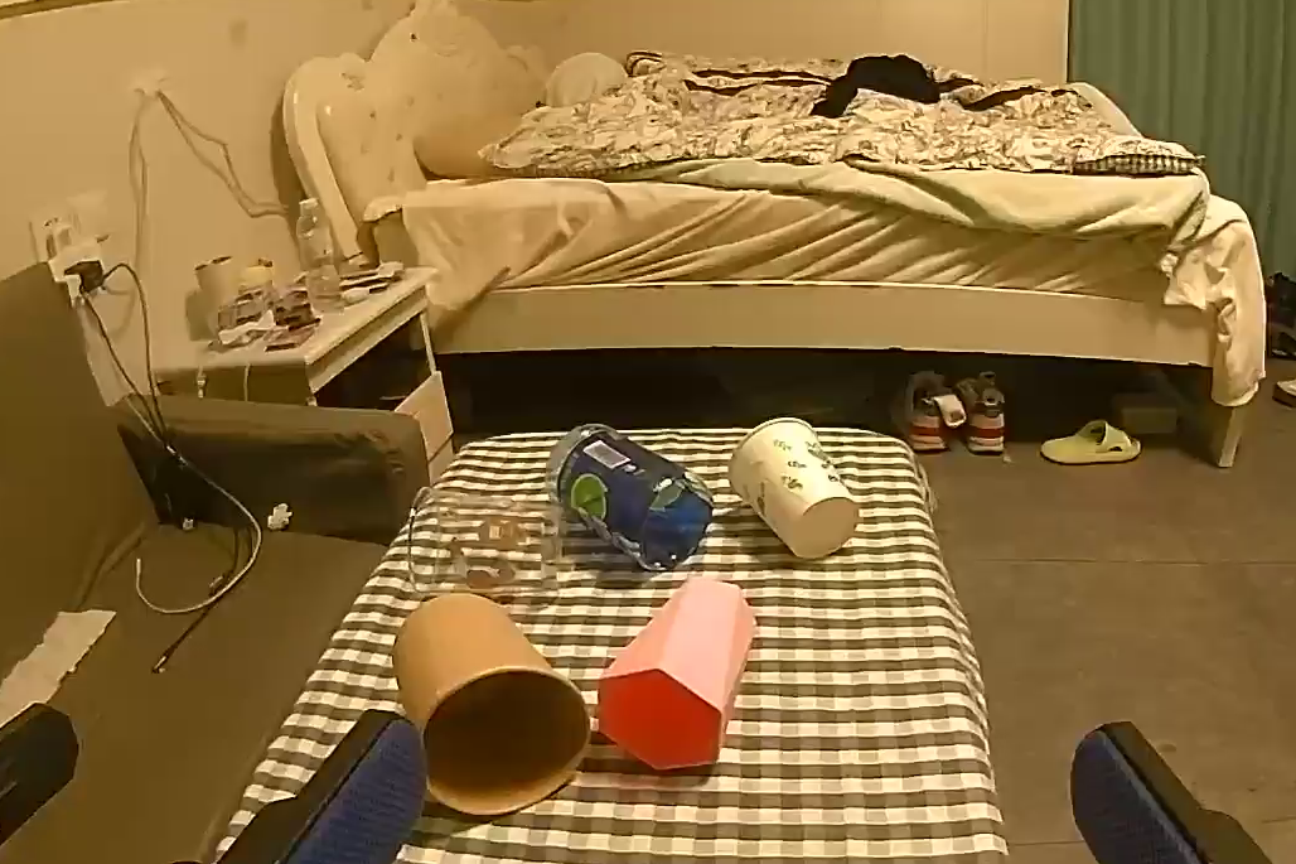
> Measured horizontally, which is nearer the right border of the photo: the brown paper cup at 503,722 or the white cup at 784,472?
the white cup
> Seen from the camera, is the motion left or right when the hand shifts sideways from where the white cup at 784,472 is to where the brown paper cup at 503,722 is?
left
